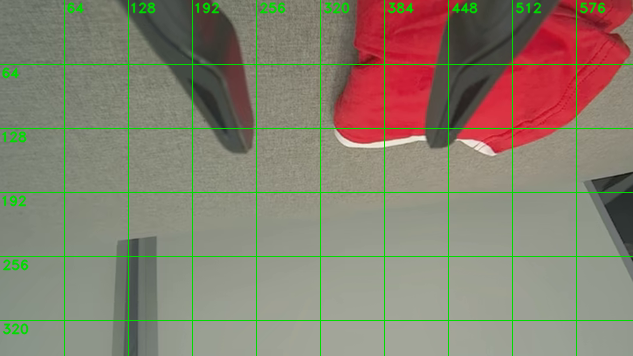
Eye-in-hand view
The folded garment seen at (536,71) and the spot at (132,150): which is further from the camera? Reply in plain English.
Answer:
the spot at (132,150)
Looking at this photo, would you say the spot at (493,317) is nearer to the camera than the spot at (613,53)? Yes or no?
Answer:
No.
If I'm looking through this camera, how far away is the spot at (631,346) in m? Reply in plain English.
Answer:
It's about 0.79 meters away.
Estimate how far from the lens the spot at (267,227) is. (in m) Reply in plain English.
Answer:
0.84 meters or so.
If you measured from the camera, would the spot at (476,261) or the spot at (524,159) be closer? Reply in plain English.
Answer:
The spot at (524,159), it seems.
